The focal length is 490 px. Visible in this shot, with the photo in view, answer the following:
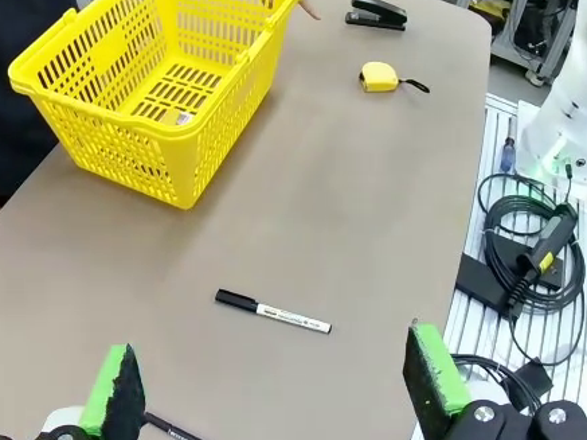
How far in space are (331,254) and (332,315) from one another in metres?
0.082

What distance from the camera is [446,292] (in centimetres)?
59.6

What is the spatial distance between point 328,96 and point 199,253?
1.139ft

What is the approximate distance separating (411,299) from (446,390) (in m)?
0.494

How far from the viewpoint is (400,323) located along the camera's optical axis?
56.6 cm

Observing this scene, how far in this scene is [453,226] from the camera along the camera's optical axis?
2.141 feet

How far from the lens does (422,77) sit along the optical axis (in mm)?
827

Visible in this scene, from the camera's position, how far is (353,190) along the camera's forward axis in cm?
66.8

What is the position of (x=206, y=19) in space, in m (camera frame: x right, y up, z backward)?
(-0.134, 0.318, -0.720)

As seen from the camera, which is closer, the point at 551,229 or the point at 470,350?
the point at 470,350

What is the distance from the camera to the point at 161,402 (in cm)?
48.5

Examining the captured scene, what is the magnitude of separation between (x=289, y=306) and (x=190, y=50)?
18.36 inches

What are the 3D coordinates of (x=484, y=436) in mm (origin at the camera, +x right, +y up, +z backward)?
(39, -44, -87)

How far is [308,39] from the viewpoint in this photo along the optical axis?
85.4cm

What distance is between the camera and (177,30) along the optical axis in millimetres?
749

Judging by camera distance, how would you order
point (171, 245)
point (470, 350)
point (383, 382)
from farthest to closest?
1. point (470, 350)
2. point (171, 245)
3. point (383, 382)

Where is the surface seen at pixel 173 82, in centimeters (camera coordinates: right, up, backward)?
(-19.2, 22.3, -75.3)

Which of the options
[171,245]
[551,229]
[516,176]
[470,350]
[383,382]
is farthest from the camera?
[516,176]

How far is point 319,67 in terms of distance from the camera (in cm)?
80.9

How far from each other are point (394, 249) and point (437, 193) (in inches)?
4.83

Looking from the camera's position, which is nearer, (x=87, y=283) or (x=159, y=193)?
(x=87, y=283)

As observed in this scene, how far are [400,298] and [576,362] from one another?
395 millimetres
